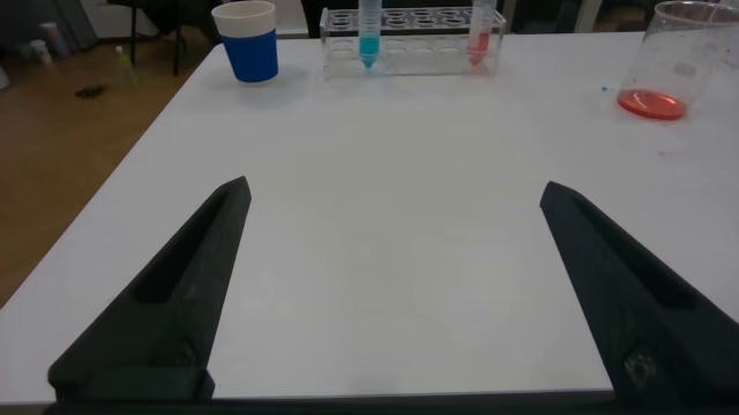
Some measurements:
[request] Please tell me the depth of the surface at (x=201, y=42) as seen from the camera. Answer in mm.
[reply] 2676 mm.
[request] Which is at less depth: the surface at (x=95, y=211) or the surface at (x=694, y=280)?
[reply] The surface at (x=694, y=280).
[request] How much farther than the surface at (x=394, y=332) is the surface at (x=471, y=190) from the camera? Answer in mm.
[reply] 100 mm.
[request] Check: the surface at (x=238, y=95) nearer than 300 mm to camera? Write 1 for yes and 0 for no.
[reply] 0
[request] Depth to the surface at (x=365, y=281), please. Answer in mm.
[reply] 270 mm.
